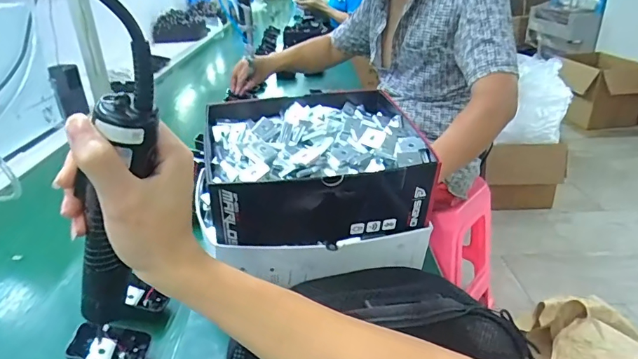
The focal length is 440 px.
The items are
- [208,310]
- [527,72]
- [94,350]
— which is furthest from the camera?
[527,72]

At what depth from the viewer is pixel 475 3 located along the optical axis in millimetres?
881

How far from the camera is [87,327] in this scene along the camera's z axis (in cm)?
41.1

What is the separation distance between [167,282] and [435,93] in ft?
2.925

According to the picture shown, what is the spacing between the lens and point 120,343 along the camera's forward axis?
0.422 meters

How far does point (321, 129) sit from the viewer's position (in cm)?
49.3

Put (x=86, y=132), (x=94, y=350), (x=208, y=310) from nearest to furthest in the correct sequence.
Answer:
1. (x=86, y=132)
2. (x=208, y=310)
3. (x=94, y=350)

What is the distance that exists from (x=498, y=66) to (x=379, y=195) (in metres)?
0.563

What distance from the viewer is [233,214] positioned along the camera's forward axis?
1.406ft

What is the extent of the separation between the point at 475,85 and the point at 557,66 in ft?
5.129

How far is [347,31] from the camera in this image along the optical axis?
49.72 inches

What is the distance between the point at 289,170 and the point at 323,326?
17.8cm

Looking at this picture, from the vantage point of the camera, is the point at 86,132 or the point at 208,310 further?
the point at 208,310

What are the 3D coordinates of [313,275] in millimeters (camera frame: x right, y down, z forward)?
(-6, 104, 473)

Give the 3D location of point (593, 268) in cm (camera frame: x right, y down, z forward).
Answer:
(108.6, 35.1, 172.4)

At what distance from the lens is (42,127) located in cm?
99.3

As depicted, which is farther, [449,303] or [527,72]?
[527,72]

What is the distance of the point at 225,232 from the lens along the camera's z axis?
0.439 m

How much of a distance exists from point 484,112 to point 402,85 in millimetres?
315

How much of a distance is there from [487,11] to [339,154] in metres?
0.615

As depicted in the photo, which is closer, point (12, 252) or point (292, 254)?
point (292, 254)

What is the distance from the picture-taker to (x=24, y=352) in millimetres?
429

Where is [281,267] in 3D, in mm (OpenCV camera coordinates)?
(-39, 93, 458)
